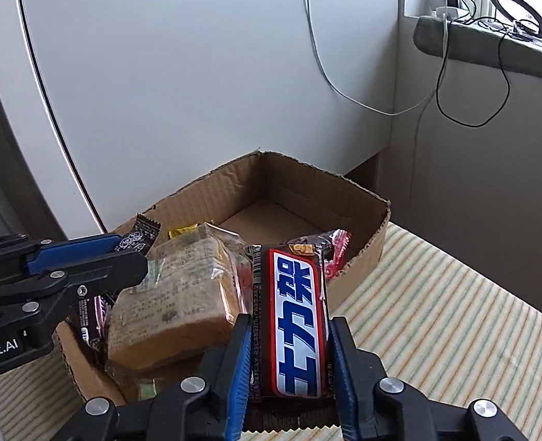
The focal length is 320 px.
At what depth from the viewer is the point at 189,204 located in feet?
0.99

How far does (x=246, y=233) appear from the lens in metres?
0.32

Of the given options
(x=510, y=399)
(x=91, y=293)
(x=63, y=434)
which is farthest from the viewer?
(x=510, y=399)

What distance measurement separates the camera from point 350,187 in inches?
10.54

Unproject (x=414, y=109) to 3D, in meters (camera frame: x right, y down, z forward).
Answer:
(0.295, -0.237, 0.587)

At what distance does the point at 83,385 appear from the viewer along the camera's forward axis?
0.15 metres

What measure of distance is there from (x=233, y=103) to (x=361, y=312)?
0.28 meters

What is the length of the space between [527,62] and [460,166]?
26.6cm

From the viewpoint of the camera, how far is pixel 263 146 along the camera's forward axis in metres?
0.43

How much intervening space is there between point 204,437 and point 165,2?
0.34 metres

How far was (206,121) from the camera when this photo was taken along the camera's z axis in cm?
35.5

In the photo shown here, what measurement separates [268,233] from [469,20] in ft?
1.92

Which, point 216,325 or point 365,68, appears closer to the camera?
point 216,325

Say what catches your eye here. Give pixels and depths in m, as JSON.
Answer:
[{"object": "brown chocolate bar", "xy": [294, 321], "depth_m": 0.104}, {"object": "box", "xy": [368, 249], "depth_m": 0.216}, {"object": "striped cover", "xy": [466, 347], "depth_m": 0.199}, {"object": "wrapped bread loaf", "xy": [173, 300], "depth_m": 0.195}]

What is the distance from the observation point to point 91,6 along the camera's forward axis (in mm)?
201

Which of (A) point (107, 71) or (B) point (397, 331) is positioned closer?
(B) point (397, 331)

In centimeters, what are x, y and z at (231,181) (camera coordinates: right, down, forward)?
(-4.1, -4.1, 32.8)

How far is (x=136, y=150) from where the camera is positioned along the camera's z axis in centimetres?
30.6
